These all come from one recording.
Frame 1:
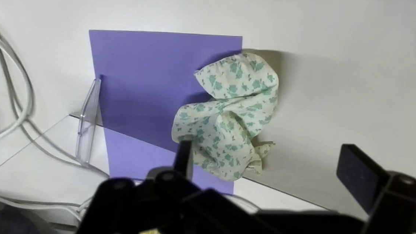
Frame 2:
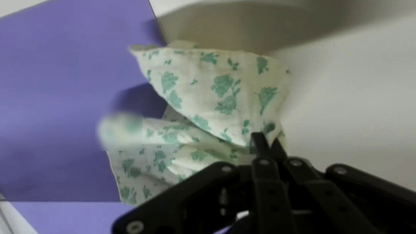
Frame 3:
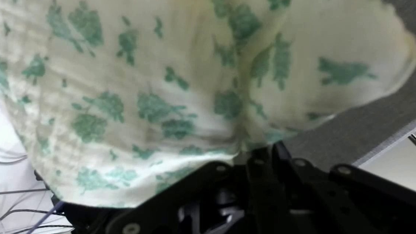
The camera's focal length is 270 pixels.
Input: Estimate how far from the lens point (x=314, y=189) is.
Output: approx. 9.8 centimeters
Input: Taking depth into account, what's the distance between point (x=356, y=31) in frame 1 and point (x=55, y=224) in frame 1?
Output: approx. 76.1 centimeters
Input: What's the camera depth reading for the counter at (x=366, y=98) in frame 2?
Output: approx. 27.1 centimeters
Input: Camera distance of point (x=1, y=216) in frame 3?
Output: approx. 77.8 centimeters
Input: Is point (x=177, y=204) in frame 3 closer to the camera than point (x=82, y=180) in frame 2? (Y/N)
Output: Y
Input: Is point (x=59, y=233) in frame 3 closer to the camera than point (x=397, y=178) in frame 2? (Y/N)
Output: N
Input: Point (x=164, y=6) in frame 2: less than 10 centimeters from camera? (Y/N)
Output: N
